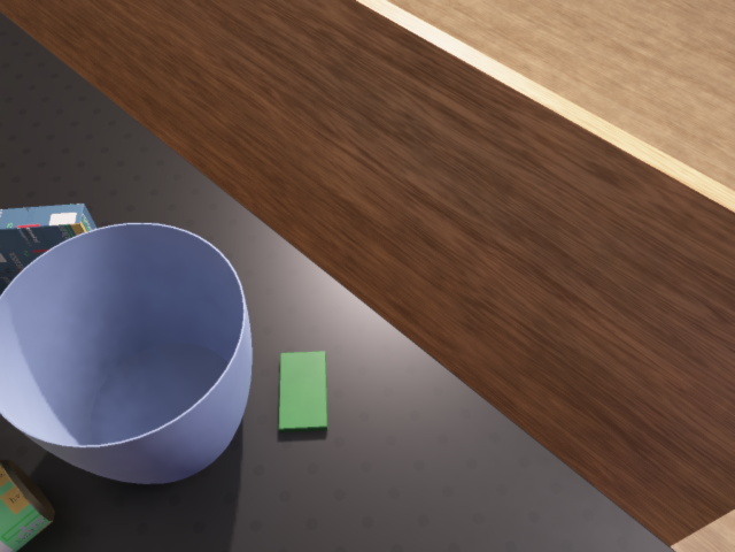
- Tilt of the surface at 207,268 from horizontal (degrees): 86
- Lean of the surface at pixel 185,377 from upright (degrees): 90
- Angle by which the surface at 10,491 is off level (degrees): 17
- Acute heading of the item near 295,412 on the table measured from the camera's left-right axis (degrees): 87
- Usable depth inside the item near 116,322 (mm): 156
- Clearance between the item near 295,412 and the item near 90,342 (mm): 32
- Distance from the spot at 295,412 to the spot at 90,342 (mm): 198
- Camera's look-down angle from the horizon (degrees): 55
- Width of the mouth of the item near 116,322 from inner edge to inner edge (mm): 186
